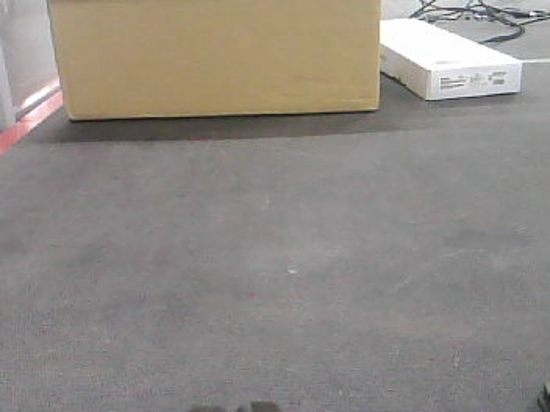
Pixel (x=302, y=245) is 0.000 meters above the table.
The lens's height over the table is 0.252 meters.
